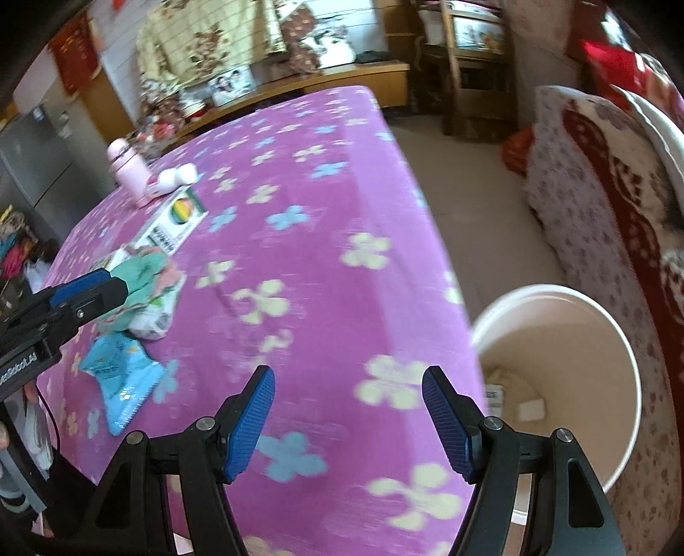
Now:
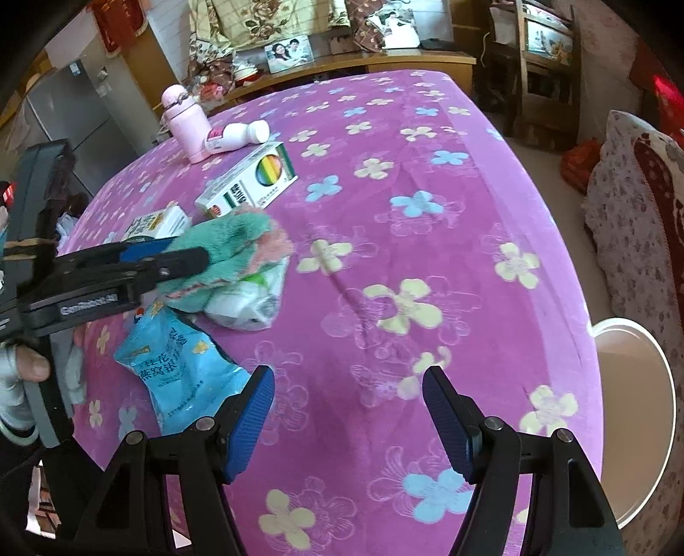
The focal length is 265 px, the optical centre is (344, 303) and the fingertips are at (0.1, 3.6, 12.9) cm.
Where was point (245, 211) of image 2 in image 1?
[149, 252]
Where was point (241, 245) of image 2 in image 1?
[148, 277]
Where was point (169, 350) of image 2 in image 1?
[115, 356]
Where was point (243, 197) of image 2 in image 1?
[163, 236]
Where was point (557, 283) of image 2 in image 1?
[410, 259]
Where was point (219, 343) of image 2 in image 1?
[145, 346]
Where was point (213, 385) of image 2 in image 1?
[138, 376]
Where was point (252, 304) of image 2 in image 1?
[150, 321]
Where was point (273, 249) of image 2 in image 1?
[169, 278]
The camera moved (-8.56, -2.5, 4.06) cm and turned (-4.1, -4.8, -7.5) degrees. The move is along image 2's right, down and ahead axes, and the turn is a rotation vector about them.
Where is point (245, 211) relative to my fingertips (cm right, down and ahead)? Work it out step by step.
In image 1: (149, 252)
Lens distortion: too large to triangulate
Depth by eye ≈ 17.8 cm
Right of the camera ≈ -7.4 cm
Down from the camera ≈ -6.9 cm
From the fingertips = (right, down, depth) − fingertips = (-7.4, -6.9, 17.8) − (0.1, 3.6, 12.9) = (-7.5, -10.5, 4.9) cm
Would the fingertips close on that exact spot? no
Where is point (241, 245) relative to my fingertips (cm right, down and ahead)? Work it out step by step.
In image 1: (148, 277)
Lens distortion: too large to triangulate
Depth by eye ≈ 17.4 cm
Right of the camera ≈ -7.3 cm
Down from the camera ≈ -4.1 cm
From the fingertips = (right, down, depth) − fingertips = (-7.3, -4.1, 17.4) − (0.1, 3.6, 12.9) = (-7.4, -7.7, 4.5) cm
Would the fingertips close on that exact spot? no
